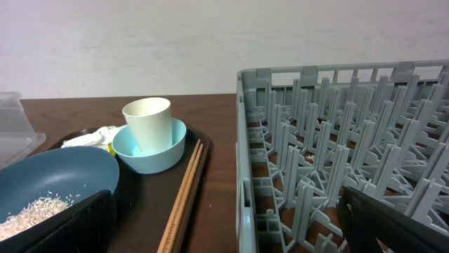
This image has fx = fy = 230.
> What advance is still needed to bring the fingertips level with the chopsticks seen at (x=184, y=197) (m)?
0.169 meters
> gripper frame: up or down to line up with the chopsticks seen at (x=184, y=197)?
down
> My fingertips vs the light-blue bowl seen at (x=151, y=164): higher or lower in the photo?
lower
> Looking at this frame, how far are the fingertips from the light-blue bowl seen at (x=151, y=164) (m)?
0.269 meters
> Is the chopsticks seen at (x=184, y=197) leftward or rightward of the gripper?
left
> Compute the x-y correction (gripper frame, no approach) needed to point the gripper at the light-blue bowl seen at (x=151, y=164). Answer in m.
0.108 meters left; 0.124 meters down
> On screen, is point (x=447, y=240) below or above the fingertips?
below
